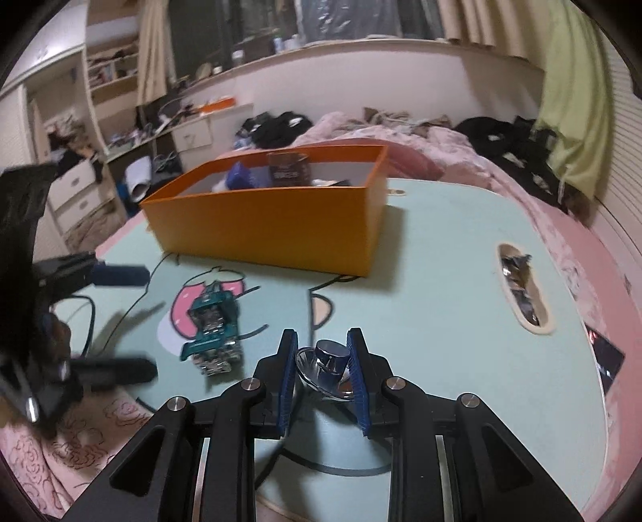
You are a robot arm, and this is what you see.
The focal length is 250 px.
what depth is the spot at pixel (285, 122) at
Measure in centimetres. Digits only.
117.8
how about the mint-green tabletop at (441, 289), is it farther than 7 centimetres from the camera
Yep.
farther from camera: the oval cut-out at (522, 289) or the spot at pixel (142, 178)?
spot at pixel (142, 178)
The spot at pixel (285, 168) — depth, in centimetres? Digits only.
24.4
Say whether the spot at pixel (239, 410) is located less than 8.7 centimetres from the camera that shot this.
Yep.
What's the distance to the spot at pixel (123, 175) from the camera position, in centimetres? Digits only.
133.4
